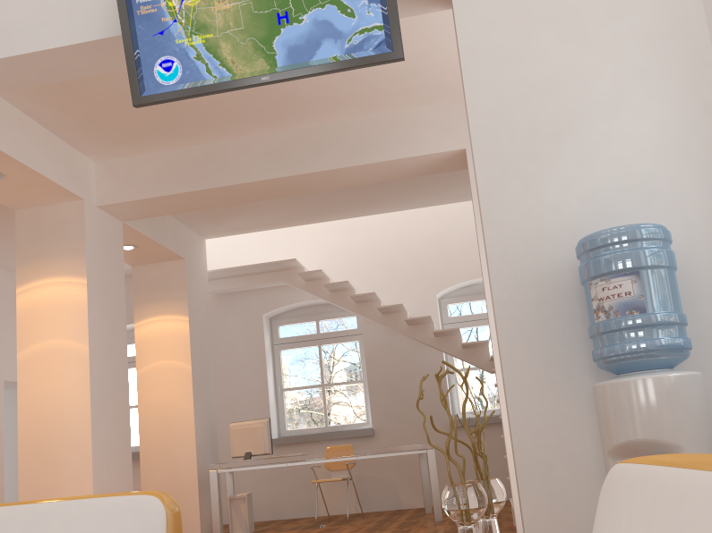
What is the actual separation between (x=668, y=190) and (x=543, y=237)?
582mm

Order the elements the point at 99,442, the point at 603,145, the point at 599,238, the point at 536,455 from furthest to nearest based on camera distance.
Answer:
the point at 99,442 → the point at 603,145 → the point at 536,455 → the point at 599,238

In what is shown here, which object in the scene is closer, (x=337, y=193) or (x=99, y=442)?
(x=99, y=442)

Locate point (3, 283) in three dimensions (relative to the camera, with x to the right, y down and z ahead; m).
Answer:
(-4.39, 0.21, 9.80)

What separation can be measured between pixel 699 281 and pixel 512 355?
86 centimetres

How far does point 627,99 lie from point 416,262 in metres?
6.63

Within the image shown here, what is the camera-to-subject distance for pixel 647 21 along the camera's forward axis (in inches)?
147

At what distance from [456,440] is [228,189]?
149 inches

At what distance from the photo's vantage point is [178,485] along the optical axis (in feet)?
26.9

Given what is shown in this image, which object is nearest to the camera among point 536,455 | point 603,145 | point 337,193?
point 536,455

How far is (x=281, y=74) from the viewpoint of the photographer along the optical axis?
3.92 metres

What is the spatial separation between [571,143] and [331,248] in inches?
273

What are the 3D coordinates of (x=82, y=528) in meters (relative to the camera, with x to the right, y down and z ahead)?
(-0.88, 0.84, 2.52)

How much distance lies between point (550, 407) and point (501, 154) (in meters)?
1.18

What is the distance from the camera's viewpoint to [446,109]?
6.42m

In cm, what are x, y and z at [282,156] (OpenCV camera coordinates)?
(-61, -91, 658)

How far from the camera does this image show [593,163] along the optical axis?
3.64 meters

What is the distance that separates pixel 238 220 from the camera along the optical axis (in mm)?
8889

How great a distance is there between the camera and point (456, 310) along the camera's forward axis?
12.1 m

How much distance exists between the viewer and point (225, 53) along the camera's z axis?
13.0ft

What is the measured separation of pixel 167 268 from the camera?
28.7 ft
